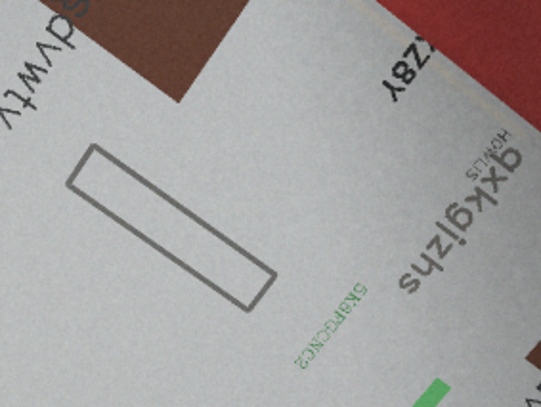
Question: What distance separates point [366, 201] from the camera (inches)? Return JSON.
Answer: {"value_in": 8.9}

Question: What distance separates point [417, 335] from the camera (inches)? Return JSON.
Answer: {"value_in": 9.2}

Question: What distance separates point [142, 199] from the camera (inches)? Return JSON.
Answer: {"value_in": 8.8}

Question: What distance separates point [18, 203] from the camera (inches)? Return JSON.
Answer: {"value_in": 8.7}

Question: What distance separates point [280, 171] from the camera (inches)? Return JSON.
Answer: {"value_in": 8.8}

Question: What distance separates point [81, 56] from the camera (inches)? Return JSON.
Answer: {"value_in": 8.5}

